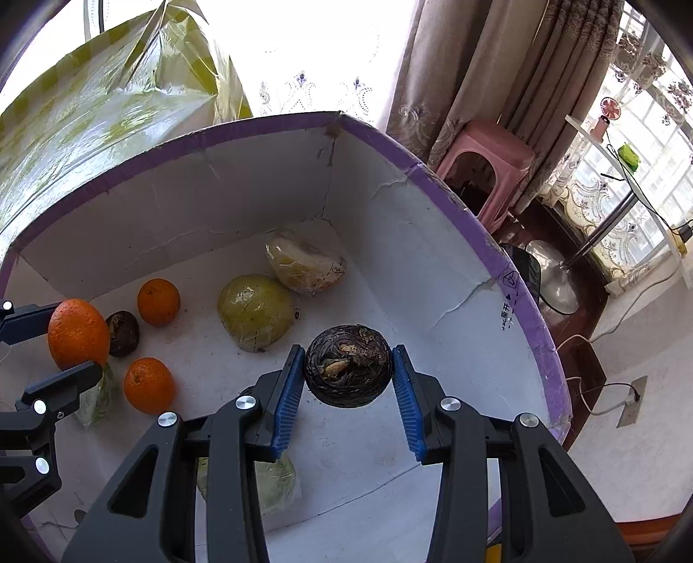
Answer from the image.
3D distance between the point at column 431, row 337 and the point at column 339, row 435: 9.5 centimetres.
farther one between the point at column 355, row 398 and the point at column 360, row 97: The point at column 360, row 97.
greater camera distance (the point at column 301, row 354, the point at column 275, row 384): The point at column 301, row 354.
the point at column 431, row 337 distance from viewpoint: 17.9 centimetres.
